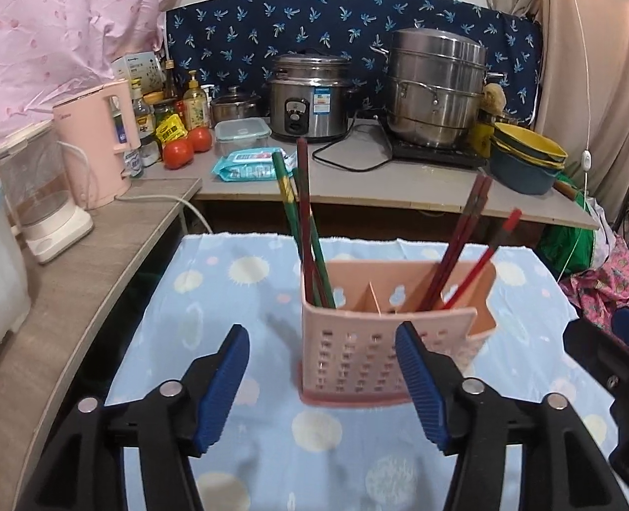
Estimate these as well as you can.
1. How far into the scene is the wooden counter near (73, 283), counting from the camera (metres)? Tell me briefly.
Roughly 0.350m from the viewpoint.
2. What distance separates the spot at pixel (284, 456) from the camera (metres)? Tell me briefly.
Somewhere near 0.246m.
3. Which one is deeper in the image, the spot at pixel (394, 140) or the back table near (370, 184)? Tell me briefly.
The spot at pixel (394, 140) is more distant.
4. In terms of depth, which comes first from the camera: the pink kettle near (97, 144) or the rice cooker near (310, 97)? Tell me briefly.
Looks like the pink kettle.
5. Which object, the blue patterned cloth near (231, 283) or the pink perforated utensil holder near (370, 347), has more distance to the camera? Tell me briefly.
The blue patterned cloth, by depth.
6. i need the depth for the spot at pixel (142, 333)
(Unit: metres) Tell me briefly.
That's 0.345m.
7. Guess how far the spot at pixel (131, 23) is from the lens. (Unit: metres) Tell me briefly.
Roughly 0.650m.
